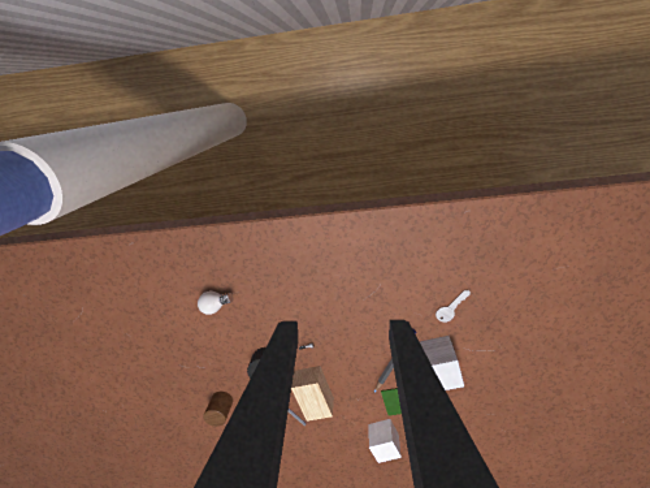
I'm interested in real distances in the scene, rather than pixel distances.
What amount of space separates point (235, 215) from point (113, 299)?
196mm

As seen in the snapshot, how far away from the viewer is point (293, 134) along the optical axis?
935 mm

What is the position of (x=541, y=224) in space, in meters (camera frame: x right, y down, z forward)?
(0.229, -0.022, 0.350)

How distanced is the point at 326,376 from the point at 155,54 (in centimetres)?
90.5

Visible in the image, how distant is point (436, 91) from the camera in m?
0.85

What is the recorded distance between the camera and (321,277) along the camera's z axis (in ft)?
1.32

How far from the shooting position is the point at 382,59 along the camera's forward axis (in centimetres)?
82.9

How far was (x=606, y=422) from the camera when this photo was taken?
0.47 meters

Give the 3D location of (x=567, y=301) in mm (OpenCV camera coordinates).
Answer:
(281, 65, 388)

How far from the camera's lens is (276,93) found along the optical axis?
2.920ft

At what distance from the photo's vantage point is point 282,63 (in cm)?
85.6

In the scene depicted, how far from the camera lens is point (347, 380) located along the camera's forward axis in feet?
1.55

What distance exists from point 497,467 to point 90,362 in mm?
610
